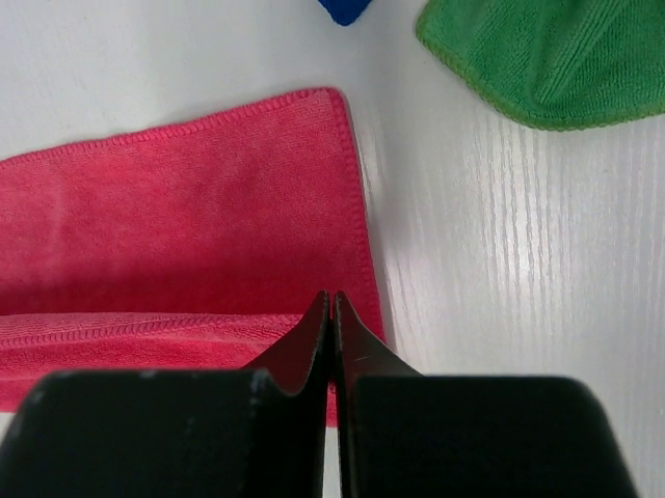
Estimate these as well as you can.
By my estimate, the pink towel at (187, 208) is 21.6 cm from the camera.
The segment joining point (257, 137) and the green towel at (551, 52) has a length of 12.7 cm.
The z-distance from the camera to point (599, 115) is 15.2 cm.
The actual distance between the pink towel at (187, 208) and point (457, 324) is close to 15.1 cm.
Along the camera's viewing axis, point (164, 197) is 21.7 cm out.
